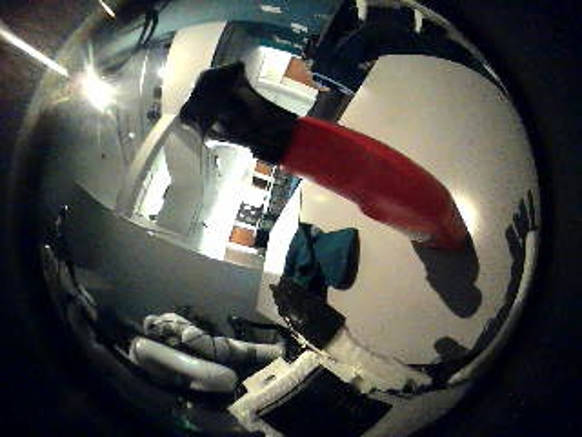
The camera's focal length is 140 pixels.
Operator: depth of the point at [210, 270]
In inches, please. Format: JSON
Robot: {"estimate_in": 75.1}
Operator: The point at [184, 272] is how far from the camera (inches)? Format: JSON
Robot: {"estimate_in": 68.0}
Operator: How far is the point at [324, 288] from me, looking through this camera (inches)? Format: JSON
Robot: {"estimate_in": 13.5}
Operator: Let me check the distance from the point at [324, 288] to the point at [331, 126]. In inches, please. Format: JSON
Robot: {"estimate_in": 15.0}
